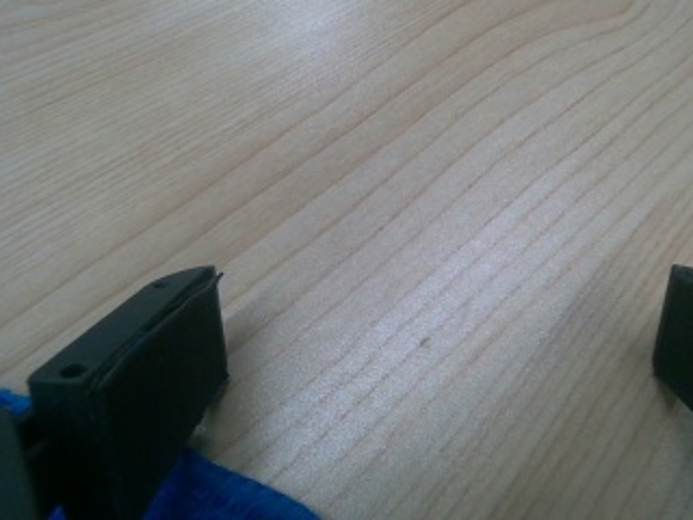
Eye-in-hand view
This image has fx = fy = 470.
Question: For point [243, 44] and point [382, 436], which is farther from the camera?
Answer: Point [243, 44].

Question: For the blue cloth at [221, 490] and point [202, 167], which is farther from the camera?
Answer: Point [202, 167].

Question: For point [345, 74] and point [438, 438], which is farther from the camera?
Answer: Point [345, 74].

Question: From this vantage point, how far off is point [81, 161] (mm)?
Answer: 130 millimetres.

Question: From where this photo was taken, how far away is point [538, 141] (mm)?
Answer: 122 millimetres.

